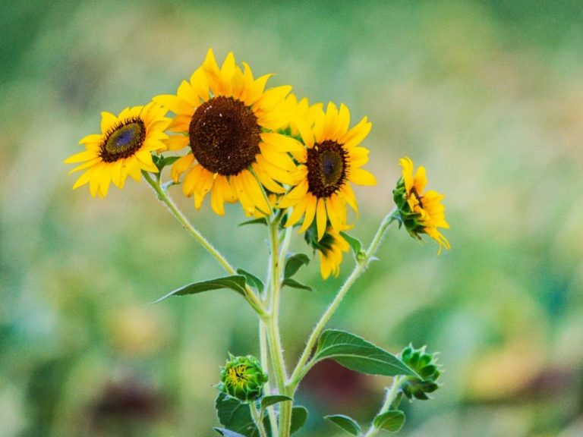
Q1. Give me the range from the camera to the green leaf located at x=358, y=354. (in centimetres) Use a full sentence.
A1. The estimated depth of the green leaf located at x=358, y=354 from the camera is 86.3 cm.

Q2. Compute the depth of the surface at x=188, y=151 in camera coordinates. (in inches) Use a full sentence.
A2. From where the picture was taken, the surface at x=188, y=151 is about 33.6 in away.

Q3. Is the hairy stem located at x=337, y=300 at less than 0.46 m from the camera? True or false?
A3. False

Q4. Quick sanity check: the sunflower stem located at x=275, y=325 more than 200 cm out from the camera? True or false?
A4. False

